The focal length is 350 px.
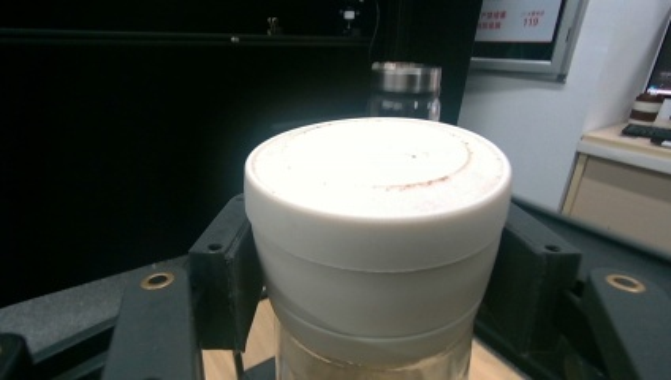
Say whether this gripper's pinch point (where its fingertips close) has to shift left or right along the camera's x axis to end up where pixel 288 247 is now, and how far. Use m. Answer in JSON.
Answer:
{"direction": "left", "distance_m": 0.018}

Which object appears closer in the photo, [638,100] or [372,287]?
[372,287]

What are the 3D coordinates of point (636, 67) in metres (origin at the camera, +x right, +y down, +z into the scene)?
(1.097, -0.444, 1.242)

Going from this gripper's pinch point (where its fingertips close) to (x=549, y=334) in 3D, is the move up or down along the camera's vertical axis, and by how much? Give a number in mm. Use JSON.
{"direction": "down", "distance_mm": 26}

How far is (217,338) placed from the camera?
0.256 feet

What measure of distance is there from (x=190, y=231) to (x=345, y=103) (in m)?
0.83

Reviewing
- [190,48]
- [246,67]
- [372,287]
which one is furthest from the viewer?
[246,67]

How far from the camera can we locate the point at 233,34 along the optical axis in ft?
3.83

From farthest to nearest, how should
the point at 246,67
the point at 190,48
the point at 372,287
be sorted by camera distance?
the point at 246,67 → the point at 190,48 → the point at 372,287

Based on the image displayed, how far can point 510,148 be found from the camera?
56.46 inches

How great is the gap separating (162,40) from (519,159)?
1387mm

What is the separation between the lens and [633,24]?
3.707ft

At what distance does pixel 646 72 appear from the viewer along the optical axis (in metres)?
1.29

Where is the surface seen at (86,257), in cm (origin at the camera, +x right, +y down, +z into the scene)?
(-88.7, 24.2, 121.8)

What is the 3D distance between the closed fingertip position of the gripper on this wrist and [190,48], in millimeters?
1215

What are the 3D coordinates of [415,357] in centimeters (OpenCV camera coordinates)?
(1.7, 3.6, 7.4)

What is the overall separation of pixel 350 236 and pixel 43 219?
1.43 meters

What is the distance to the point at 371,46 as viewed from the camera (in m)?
1.45

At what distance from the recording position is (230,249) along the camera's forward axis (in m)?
0.07

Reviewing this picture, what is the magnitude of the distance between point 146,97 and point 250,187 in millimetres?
1240

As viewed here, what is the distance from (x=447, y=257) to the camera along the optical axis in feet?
0.21

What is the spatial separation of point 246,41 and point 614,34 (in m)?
1.20

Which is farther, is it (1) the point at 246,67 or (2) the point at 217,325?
(1) the point at 246,67

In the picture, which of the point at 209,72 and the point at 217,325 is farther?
the point at 209,72

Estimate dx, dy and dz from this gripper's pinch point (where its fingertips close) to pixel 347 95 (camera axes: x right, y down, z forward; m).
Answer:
(0.044, -0.409, 1.364)

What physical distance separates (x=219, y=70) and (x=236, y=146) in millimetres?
282

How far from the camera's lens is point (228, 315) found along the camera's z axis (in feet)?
0.25
